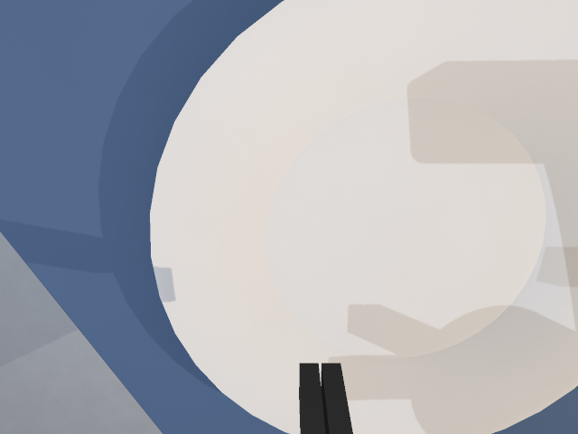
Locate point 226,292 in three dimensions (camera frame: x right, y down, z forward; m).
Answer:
(-0.027, 0.032, 0.178)

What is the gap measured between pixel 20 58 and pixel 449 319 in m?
0.209

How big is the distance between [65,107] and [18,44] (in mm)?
26

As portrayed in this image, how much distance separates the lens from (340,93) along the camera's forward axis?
0.155 meters

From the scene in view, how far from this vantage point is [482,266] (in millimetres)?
184

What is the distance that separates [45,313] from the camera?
1257 millimetres

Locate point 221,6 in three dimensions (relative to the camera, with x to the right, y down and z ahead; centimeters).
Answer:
(-2.5, -7.7, 15.1)

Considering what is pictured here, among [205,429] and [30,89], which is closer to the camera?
[30,89]

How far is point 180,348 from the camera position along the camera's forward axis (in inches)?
7.90

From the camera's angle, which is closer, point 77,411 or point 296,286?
point 296,286

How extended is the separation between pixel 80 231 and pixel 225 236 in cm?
6.5

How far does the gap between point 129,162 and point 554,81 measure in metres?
0.165

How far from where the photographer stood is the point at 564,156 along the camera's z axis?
164 mm

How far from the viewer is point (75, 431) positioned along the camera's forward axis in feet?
4.634

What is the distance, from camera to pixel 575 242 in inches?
6.92

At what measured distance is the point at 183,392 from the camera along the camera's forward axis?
209mm

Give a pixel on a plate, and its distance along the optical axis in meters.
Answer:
(381,212), 0.174 meters

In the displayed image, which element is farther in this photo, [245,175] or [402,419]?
[402,419]
